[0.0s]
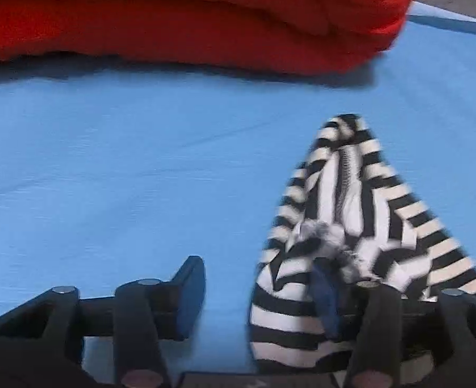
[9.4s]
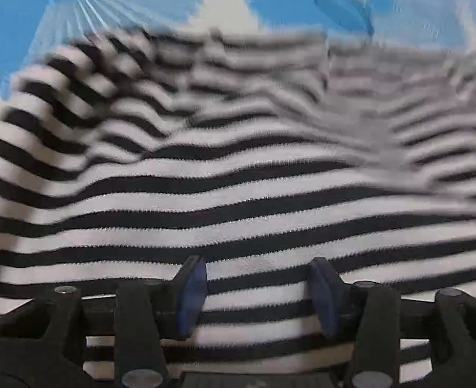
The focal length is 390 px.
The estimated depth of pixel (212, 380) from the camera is 6.3 cm.
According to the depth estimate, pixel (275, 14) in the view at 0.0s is 23.2 cm from the camera.
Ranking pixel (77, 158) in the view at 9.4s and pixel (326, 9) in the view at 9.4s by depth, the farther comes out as pixel (326, 9) in the view at 9.4s.
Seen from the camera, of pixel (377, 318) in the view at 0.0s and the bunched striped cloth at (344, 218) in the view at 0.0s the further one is the bunched striped cloth at (344, 218) in the view at 0.0s.
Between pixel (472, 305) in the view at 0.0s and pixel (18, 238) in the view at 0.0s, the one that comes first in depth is pixel (472, 305) in the view at 0.0s.
